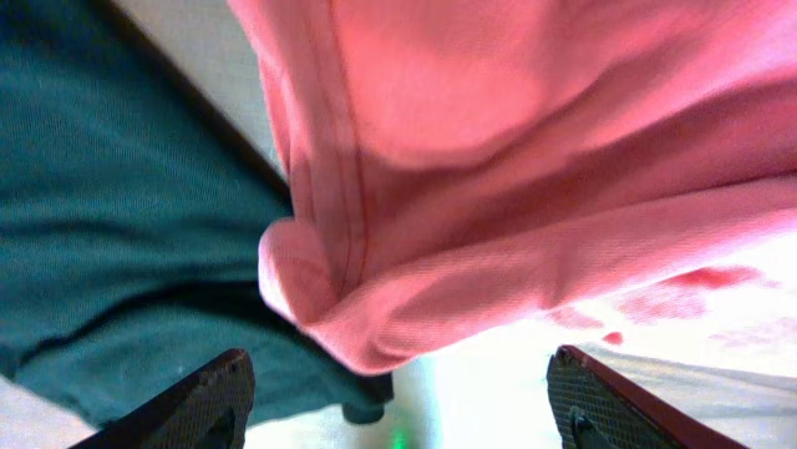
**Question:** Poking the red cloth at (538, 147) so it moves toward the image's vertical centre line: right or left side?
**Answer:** Right.

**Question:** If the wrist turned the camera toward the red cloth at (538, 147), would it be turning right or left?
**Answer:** Right.

